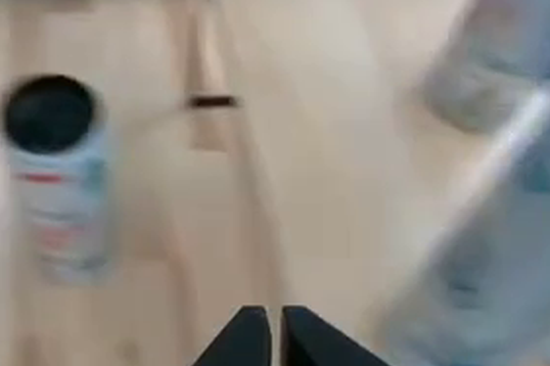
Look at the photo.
Could you tell me the width of the silver-topped can located at (57, 137)? No need to be exact. Say it as you would aloud.
Answer:
five centimetres
Checking: how far is the silver-topped can located at (57, 137) from my camera right now? No need to be exact. Say it as you would aloud.
Answer:
thirty-three centimetres
